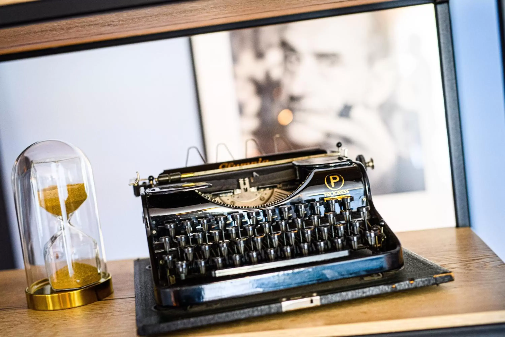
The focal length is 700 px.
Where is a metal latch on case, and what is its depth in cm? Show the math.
Pixel: (300, 303)
Edge pixels: (281, 306), (320, 300)
Size in the image = sqrt((320 - 281)^2 + (306 - 300)^2) = 39 px
True size: about 4.1 cm
Distance from the camera = focal length * true size / size in the image = 700 * 4.1 / 39 = 73.6 cm
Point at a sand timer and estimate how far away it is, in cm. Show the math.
Pixel: (59, 227)
Edge pixels: (45, 140), (71, 307)
Size in the image = sqrt((71 - 45)^2 + (307 - 140)^2) = 169 px
True size: about 21.5 cm
Distance from the camera = focal length * true size / size in the image = 700 * 21.5 / 169 = 89.1 cm
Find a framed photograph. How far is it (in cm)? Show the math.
Pixel: (338, 101)
Edge pixels: (193, 50), (447, 139)
Size in the image = sqrt((447 - 193)^2 + (139 - 50)^2) = 269 px
True size: about 41.6 cm
Distance from the camera = focal length * true size / size in the image = 700 * 41.6 / 269 = 108.3 cm
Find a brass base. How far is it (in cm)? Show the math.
Pixel: (67, 297)
Edge pixels: (27, 300), (112, 289)
Size in the image = sqrt((112 - 27)^2 + (300 - 289)^2) = 86 px
True size: about 10.6 cm
Distance from the camera = focal length * true size / size in the image = 700 * 10.6 / 86 = 86.3 cm
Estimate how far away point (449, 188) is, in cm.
108.8
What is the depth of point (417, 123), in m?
1.08
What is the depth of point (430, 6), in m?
1.06
